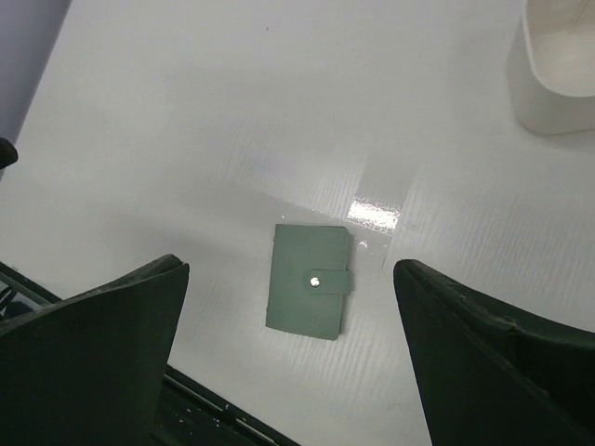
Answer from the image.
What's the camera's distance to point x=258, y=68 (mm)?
412 mm

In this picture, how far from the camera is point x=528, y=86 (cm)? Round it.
27 cm

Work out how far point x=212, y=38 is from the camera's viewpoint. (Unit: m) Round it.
0.44 m

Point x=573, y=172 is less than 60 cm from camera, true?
yes

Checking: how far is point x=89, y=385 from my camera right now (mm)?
79 mm

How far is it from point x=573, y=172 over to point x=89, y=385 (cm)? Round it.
37 cm

